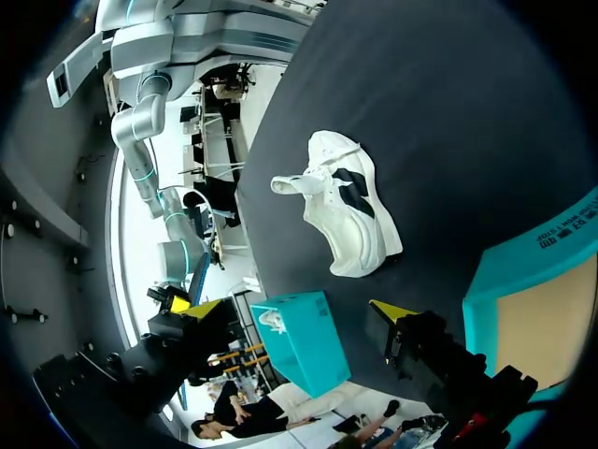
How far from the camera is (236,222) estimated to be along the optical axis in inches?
110.70

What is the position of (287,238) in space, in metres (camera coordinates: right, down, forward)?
(-0.034, 0.030, 0.662)

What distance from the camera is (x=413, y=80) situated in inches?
7.97

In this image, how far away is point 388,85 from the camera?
243 millimetres

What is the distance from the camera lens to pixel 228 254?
3.207 m

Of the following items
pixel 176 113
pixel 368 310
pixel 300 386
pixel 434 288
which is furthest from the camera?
pixel 176 113

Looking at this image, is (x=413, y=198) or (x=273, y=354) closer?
(x=413, y=198)

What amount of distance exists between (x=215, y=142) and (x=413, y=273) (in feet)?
14.736

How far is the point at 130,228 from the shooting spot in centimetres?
254.1

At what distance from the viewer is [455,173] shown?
197 mm

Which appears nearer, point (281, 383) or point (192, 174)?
point (281, 383)

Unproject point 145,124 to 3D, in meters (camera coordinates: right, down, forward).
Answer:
(-0.460, -0.316, 0.401)

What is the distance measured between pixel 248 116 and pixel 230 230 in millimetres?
2051

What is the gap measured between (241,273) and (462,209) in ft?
10.879

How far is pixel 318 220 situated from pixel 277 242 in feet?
1.426

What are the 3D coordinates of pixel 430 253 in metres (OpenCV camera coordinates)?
(0.205, 0.037, 0.254)

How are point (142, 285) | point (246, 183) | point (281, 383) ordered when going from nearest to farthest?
point (246, 183)
point (142, 285)
point (281, 383)

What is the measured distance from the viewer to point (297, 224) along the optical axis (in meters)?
0.589

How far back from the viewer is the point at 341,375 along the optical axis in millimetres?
452

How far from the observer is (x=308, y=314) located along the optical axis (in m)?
0.483

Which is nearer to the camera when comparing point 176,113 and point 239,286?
point 239,286

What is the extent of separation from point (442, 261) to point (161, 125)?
761mm

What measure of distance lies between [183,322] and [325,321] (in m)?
0.490
